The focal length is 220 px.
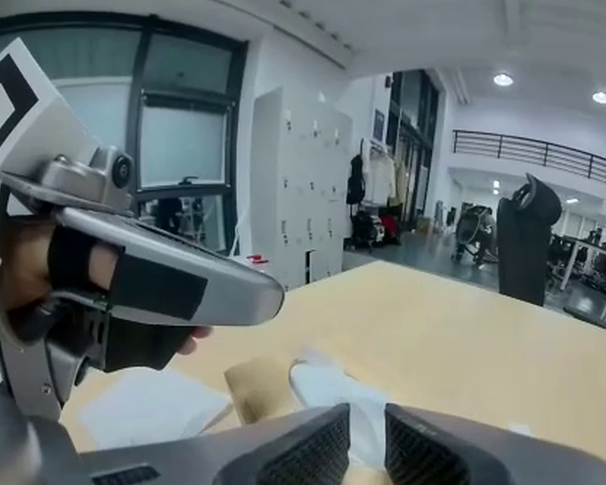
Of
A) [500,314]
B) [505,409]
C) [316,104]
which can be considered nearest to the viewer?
[505,409]

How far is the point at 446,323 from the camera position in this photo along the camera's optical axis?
335 millimetres

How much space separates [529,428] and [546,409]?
55mm

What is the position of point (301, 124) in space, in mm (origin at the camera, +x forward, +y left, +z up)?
(1806, 43, 951)

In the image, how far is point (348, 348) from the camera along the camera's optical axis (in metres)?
0.290

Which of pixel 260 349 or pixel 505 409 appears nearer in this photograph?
pixel 505 409

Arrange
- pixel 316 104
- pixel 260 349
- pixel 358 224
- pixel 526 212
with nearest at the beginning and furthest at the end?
pixel 260 349, pixel 526 212, pixel 316 104, pixel 358 224

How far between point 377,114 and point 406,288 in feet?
11.442

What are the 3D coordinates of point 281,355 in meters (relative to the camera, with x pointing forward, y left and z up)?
(0.279, 0.035, -0.150)

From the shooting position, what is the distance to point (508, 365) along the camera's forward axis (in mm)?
200

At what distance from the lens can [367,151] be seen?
277.7 cm

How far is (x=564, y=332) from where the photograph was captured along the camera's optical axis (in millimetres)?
244

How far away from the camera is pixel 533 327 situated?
0.280 metres

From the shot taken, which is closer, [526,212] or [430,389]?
[430,389]

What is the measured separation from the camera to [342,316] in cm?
38.3

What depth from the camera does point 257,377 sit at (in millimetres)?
236

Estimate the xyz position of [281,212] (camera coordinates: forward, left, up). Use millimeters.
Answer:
(1843, 175, 238)

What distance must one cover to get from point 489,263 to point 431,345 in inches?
141.98

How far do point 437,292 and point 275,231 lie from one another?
4.959 ft

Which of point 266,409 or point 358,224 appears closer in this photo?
point 266,409

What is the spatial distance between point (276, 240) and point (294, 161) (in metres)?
0.641

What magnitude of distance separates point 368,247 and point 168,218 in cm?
243.3

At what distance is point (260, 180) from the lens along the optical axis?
1.924 m
